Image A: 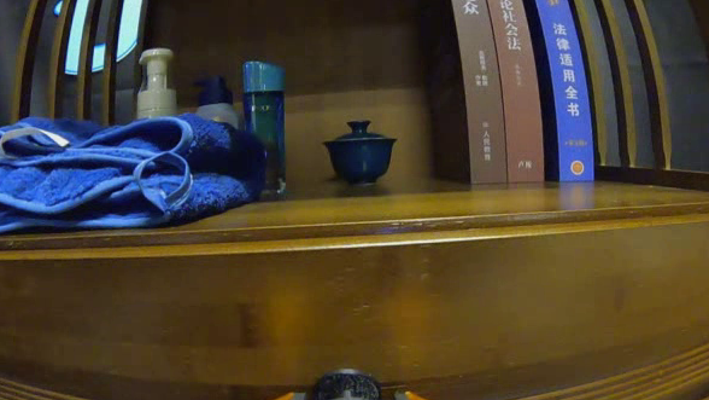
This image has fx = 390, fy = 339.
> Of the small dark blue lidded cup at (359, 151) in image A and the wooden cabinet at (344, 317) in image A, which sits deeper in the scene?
Farther: the small dark blue lidded cup
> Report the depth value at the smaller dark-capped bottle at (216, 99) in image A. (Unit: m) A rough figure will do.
Somewhere near 0.38 m.
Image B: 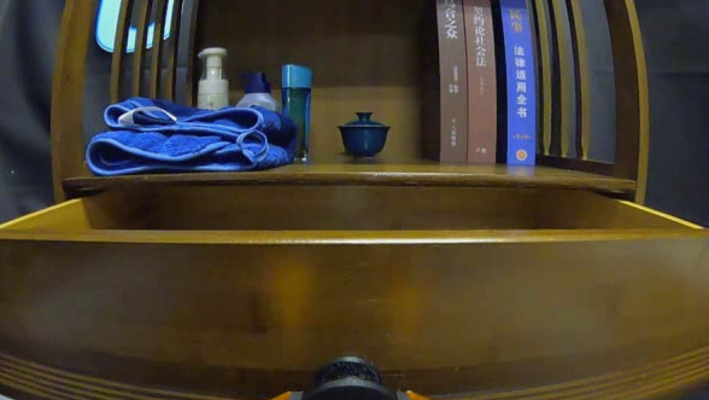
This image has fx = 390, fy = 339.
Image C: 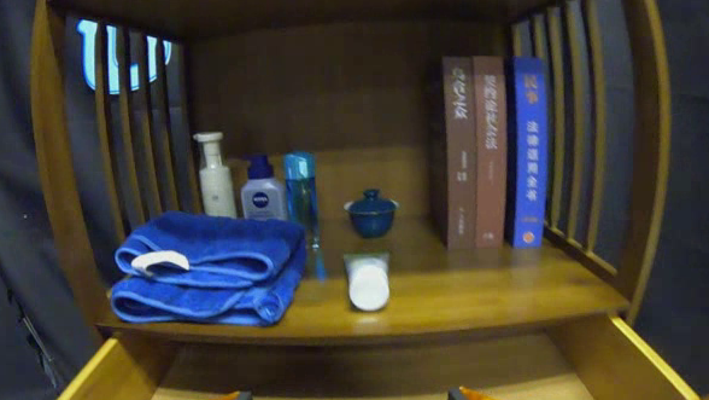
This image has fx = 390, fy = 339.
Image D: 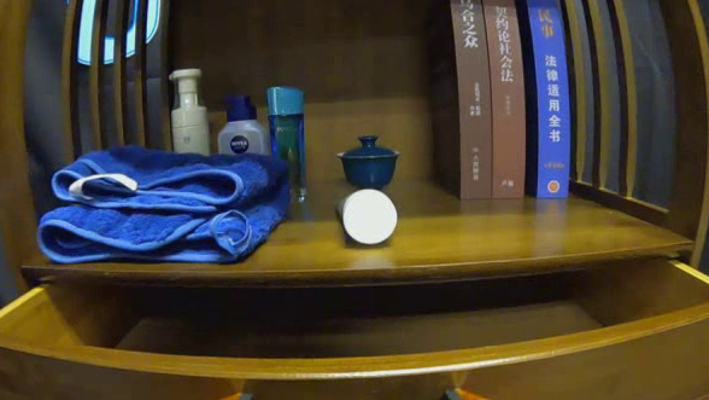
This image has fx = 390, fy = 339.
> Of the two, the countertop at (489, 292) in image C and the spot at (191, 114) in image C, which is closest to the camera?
The countertop at (489, 292) in image C is in front.
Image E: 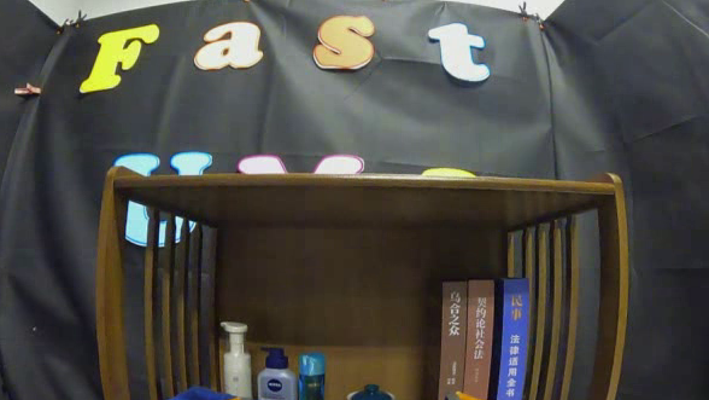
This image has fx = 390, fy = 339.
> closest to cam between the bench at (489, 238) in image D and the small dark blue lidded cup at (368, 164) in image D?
Going with the bench.
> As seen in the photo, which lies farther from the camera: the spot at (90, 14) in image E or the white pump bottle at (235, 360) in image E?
The spot at (90, 14) in image E sits farther back.
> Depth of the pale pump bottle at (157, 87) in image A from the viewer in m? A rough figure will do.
Roughly 0.36 m.
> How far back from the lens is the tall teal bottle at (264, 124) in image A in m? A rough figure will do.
It's about 0.36 m away.
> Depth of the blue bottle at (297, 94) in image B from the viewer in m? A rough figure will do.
The camera is 0.50 m from the blue bottle at (297, 94) in image B.
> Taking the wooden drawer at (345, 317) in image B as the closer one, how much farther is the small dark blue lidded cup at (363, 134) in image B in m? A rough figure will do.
0.39 m, approximately.
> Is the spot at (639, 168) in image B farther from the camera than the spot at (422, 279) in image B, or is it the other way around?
I'd go with the spot at (639, 168) in image B.
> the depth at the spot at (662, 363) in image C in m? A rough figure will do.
0.23 m from the camera.
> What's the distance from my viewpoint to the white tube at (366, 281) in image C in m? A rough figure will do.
The depth is 0.35 m.
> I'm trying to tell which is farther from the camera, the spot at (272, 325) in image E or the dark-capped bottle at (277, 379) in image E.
The spot at (272, 325) in image E, it's more distant.
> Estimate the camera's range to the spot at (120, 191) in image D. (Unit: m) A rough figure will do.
Depth: 0.25 m.
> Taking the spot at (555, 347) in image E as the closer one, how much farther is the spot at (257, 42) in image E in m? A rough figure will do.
My estimate is 0.85 m.
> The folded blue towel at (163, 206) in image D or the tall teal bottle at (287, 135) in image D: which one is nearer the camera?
Looks like the folded blue towel.
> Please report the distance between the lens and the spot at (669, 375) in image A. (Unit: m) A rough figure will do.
I'd estimate 0.14 m.
